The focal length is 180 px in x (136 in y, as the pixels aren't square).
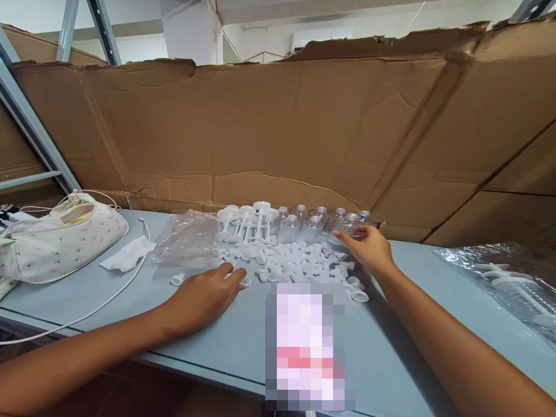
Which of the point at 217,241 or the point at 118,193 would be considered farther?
the point at 118,193

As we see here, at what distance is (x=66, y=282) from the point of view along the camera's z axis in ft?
0.802

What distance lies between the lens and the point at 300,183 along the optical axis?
500mm

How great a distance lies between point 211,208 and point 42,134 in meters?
0.526

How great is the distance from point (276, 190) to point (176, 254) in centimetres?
32.3

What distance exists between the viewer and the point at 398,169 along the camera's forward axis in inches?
18.64

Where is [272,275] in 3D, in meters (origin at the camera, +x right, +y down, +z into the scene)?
(-0.012, 0.171, 0.361)

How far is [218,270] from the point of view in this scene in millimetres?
252

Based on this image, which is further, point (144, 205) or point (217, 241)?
point (144, 205)

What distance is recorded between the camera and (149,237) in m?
0.367

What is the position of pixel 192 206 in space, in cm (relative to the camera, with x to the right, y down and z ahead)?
(-25.9, -1.0, 51.7)

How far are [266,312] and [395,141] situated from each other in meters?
0.490

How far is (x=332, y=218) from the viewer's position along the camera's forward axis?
0.528m

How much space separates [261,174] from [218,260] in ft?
0.977

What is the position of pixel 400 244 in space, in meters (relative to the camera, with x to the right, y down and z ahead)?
(0.305, 0.127, 0.594)

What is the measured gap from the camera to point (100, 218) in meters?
0.294

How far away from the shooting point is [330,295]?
349 mm

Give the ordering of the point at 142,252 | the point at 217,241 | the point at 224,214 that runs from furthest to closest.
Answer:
the point at 224,214 → the point at 217,241 → the point at 142,252

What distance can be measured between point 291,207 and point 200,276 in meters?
0.348

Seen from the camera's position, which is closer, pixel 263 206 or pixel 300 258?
pixel 300 258

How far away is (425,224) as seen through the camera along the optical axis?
1.845 feet

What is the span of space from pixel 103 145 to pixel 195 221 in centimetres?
38.3

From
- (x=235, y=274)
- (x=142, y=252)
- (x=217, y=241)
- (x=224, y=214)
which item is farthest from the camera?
(x=224, y=214)
